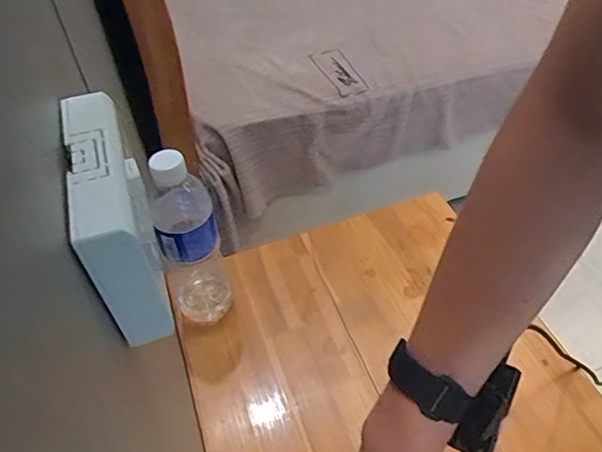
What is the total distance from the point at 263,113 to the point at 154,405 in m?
0.67

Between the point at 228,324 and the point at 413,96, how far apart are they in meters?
0.73

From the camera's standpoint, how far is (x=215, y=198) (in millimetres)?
1112

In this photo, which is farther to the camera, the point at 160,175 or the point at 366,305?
the point at 366,305

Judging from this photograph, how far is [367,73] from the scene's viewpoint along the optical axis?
1.15 metres

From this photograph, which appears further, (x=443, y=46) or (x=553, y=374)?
(x=443, y=46)

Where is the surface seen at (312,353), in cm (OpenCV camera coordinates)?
(1.3, 14.7, 59.8)

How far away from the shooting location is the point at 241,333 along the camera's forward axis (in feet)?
2.01

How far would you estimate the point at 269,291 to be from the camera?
0.65 metres

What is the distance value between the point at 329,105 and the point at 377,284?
1.793 ft

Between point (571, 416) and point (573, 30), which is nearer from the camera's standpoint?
point (573, 30)

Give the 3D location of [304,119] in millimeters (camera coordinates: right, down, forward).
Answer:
(8, -222, 1087)

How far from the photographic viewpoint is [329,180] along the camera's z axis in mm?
1224

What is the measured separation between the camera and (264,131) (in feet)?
3.51

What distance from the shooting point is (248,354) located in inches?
23.39

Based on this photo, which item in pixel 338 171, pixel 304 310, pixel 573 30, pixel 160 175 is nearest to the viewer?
pixel 573 30

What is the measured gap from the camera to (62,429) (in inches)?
20.21

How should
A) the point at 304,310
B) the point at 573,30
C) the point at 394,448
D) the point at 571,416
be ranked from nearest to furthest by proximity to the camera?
the point at 573,30, the point at 394,448, the point at 571,416, the point at 304,310

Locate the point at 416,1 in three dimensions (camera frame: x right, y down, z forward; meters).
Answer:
(0.302, -0.582, 1.350)

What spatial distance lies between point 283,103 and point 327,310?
23.10 inches

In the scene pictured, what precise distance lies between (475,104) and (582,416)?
83.9 cm

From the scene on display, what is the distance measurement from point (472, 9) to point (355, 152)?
0.53 m

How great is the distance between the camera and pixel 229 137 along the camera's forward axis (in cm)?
106.1
